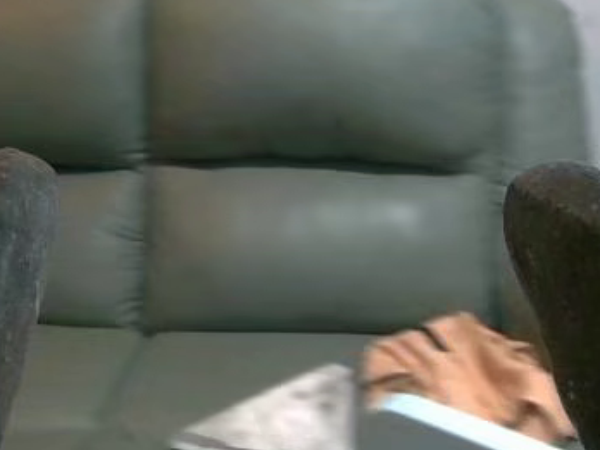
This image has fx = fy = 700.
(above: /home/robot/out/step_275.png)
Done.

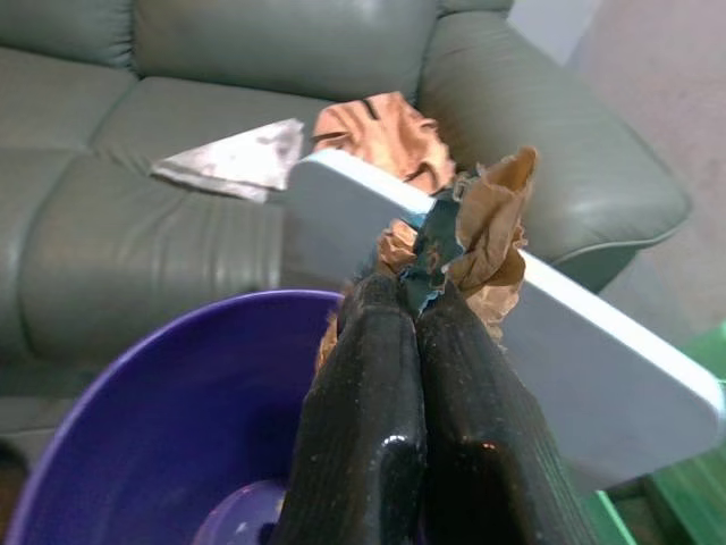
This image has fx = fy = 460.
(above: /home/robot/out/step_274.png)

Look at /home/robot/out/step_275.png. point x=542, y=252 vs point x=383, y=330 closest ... point x=542, y=252
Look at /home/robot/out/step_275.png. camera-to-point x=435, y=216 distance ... 98 cm
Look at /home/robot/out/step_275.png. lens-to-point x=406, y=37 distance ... 96 cm
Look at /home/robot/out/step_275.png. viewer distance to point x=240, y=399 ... 85 cm
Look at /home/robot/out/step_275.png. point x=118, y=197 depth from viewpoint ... 99 cm
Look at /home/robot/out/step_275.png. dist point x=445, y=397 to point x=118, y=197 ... 51 cm
